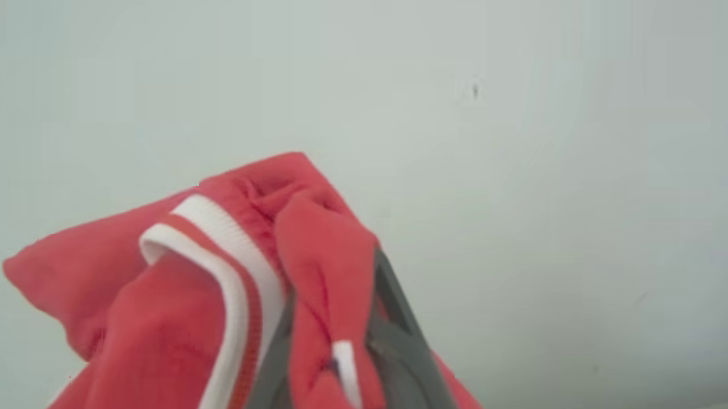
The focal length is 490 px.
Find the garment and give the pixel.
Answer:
(136, 386)

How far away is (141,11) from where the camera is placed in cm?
35.9

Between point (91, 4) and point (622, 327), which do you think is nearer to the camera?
point (91, 4)

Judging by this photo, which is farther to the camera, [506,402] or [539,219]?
[506,402]

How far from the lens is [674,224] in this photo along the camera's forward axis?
0.486 meters

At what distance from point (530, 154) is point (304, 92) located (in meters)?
0.203

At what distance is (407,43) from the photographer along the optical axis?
1.294 ft

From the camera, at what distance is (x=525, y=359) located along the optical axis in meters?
0.522

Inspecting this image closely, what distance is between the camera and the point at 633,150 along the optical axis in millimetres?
453

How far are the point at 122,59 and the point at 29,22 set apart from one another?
0.232ft

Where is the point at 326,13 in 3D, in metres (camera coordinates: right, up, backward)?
(-0.029, 0.145, -0.379)

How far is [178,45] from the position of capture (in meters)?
0.370

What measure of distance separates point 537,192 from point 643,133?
10.3 cm

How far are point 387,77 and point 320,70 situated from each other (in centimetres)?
5.4

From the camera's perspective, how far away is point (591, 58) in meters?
0.420

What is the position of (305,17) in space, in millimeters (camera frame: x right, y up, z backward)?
(-45, 142, -378)

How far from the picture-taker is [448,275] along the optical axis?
0.471 meters
